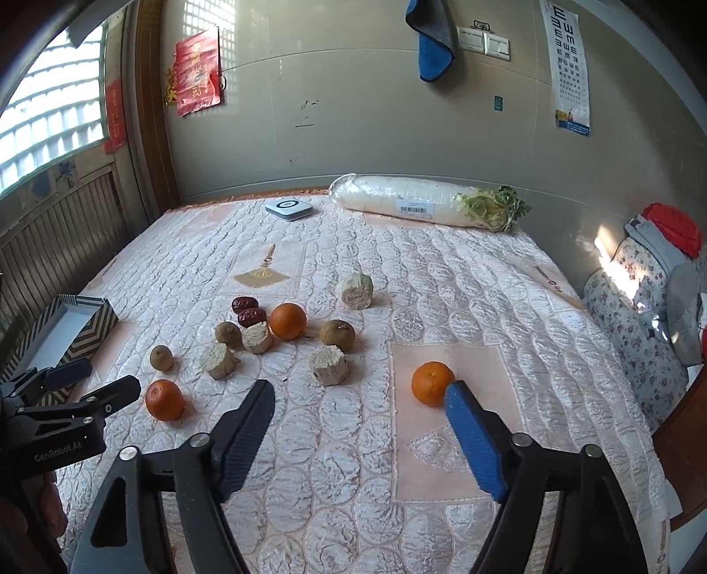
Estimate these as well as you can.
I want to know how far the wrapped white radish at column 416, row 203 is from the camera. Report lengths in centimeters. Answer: 39.6 cm
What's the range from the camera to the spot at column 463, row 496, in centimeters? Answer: 13.3 cm
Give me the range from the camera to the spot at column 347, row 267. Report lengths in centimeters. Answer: 32.8 cm
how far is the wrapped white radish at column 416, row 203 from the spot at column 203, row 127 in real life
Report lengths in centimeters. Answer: 71.2 cm
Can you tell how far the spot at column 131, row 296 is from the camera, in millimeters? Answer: 303 mm
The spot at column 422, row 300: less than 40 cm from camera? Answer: yes
